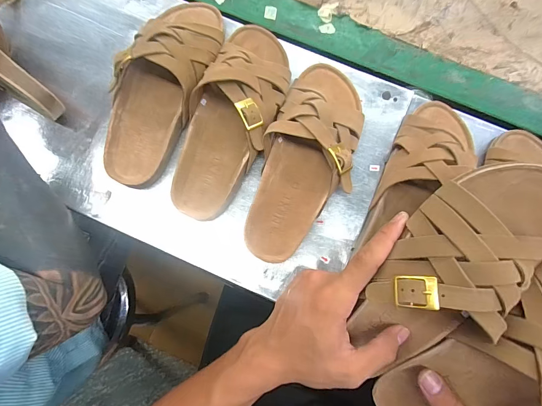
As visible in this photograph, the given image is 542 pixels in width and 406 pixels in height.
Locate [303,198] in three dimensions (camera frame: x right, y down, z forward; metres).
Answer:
(0.036, -0.004, 0.345)

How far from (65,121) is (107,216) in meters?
0.131

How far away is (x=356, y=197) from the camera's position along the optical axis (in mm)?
360

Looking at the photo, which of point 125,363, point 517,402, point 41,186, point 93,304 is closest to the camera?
point 517,402

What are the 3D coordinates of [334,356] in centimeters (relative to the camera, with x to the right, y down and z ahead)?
(5.2, 12.7, 25.5)

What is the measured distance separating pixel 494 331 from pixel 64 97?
494mm

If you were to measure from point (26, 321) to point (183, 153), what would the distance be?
206 mm

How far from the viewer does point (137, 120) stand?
0.364 metres

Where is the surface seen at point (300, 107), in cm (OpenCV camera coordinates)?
(3.1, -10.3, 33.1)

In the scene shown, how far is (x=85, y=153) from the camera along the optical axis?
370mm

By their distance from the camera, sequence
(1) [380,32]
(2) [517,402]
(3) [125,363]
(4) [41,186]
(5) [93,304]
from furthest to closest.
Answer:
(3) [125,363] > (1) [380,32] > (5) [93,304] > (4) [41,186] > (2) [517,402]

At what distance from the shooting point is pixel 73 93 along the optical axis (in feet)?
1.248

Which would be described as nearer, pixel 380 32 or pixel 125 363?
pixel 380 32

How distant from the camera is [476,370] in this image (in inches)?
10.49

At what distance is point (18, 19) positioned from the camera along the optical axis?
40.4 cm

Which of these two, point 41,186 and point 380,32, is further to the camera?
point 380,32

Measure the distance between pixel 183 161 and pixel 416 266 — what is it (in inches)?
10.07

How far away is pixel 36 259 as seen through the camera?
0.299 metres

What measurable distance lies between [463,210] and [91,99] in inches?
16.35

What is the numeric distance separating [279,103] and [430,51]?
8.58 inches

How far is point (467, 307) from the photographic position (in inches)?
8.37

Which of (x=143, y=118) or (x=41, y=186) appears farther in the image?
(x=143, y=118)

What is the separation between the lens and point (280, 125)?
12.85 inches
